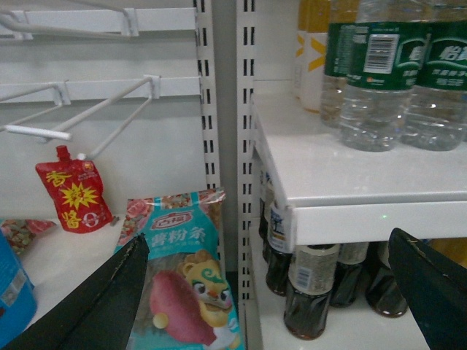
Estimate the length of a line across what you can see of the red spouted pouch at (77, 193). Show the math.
Actual size ≈ 17.3 cm
Opposite edges: (56, 147), (94, 230)
Size in the image = √((94 − 56)² + (230 − 147)²) = 91 px
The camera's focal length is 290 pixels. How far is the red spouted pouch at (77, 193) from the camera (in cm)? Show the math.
Depth = focal length × actual size ÷ size in the image = 290 × 17.3 ÷ 91 = 55.1 cm
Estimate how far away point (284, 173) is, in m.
0.267
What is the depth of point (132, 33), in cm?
43.0
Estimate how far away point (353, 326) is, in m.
0.452
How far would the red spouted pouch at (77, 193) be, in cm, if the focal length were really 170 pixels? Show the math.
Depth = focal length × actual size ÷ size in the image = 170 × 17.3 ÷ 91 = 32.3 cm
